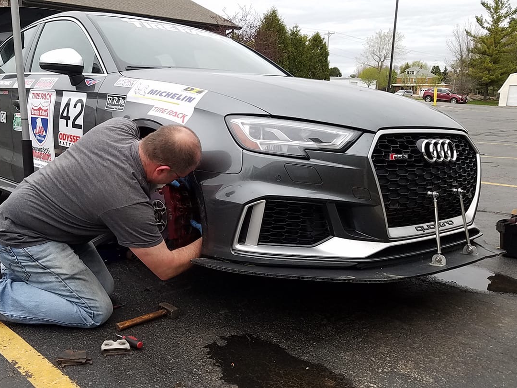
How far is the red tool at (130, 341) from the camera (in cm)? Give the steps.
Edges: (115, 333), (141, 349)
Physical size across the line of sight ≈ 13.7 cm
Size in pixels = sqrt((141 - 115)^2 + (349 - 333)^2) = 31 px
Focal length ≈ 530 px
Depth = focal length * physical size / size in pixels = 530 * 13.7 / 31 = 234.2 cm
